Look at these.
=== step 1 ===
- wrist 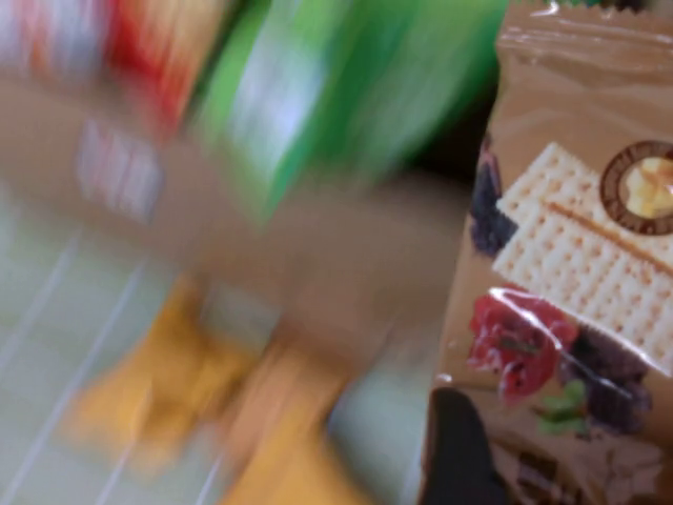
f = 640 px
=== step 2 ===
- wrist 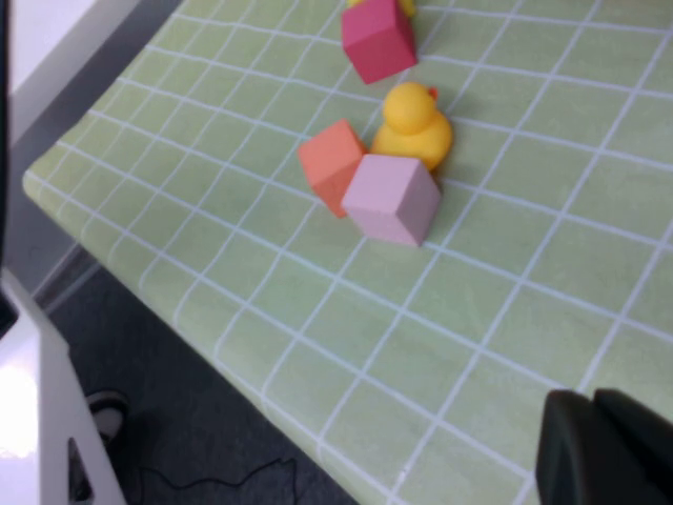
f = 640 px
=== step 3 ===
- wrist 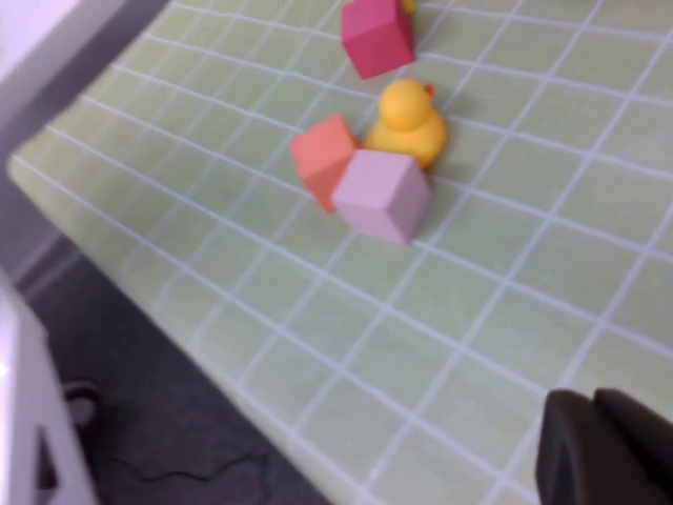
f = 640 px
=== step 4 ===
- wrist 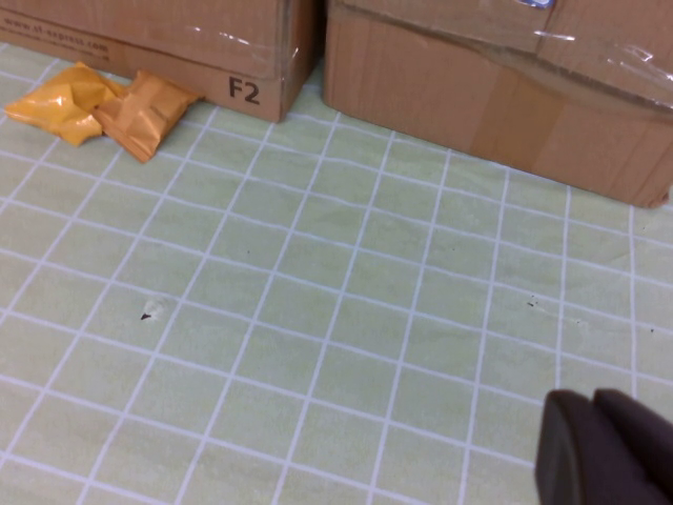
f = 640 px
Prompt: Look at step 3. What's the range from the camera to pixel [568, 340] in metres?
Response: I'd estimate 0.288 m.

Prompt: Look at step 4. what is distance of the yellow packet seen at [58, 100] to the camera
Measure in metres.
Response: I'd say 0.485 m.

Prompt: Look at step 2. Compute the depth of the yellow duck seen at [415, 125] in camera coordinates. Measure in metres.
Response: The camera is 0.355 m from the yellow duck seen at [415, 125].

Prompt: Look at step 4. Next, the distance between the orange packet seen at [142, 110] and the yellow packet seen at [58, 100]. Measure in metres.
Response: roughly 0.063 m

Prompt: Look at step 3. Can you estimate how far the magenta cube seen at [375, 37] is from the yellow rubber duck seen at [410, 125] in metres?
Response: Just about 0.094 m.

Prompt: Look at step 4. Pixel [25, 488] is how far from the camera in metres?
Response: 0.335 m or so.

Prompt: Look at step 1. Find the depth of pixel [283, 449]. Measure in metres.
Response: I'd estimate 0.321 m.

